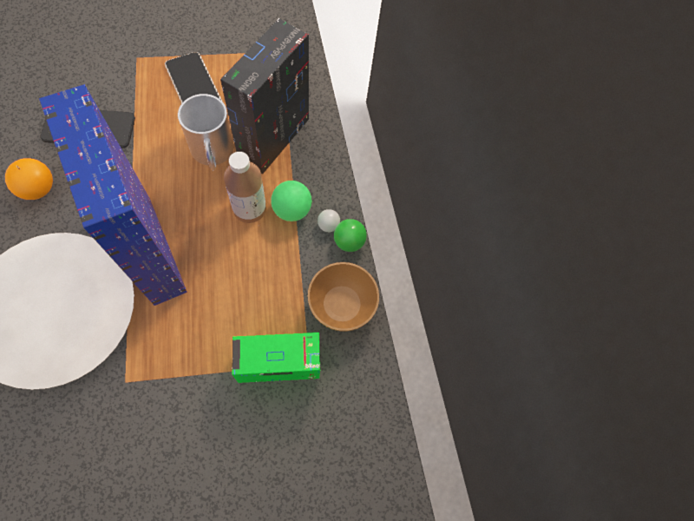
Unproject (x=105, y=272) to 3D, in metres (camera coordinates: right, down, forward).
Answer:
(-0.401, 0.019, 0.884)

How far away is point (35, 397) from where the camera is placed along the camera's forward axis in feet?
2.671

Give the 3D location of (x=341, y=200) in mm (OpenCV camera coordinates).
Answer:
(-10, -111, 977)

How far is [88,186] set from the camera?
0.620 metres

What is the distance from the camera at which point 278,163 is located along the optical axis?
99.6 centimetres

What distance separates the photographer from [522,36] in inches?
30.23

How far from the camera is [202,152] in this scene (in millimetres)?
945

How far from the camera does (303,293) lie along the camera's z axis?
2.969 feet

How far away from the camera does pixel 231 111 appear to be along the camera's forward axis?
33.67 inches

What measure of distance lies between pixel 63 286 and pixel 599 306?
0.816 meters

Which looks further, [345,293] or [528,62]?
[345,293]

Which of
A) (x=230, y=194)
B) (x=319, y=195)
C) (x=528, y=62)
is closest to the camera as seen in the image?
(x=528, y=62)

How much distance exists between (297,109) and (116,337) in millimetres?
493

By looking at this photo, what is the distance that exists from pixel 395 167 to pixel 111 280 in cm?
95.1

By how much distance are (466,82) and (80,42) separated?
0.770 metres

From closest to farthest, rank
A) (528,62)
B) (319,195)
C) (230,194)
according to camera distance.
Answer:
(528,62) → (230,194) → (319,195)

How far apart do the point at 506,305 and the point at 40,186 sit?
0.838 metres

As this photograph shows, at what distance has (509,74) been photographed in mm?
823

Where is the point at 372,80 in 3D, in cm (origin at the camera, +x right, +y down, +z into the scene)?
(8.2, -57.7, 170.6)

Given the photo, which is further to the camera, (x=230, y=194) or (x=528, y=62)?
(x=230, y=194)

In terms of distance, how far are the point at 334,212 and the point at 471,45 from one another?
38.2 cm

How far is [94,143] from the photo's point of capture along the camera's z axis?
25.25 inches
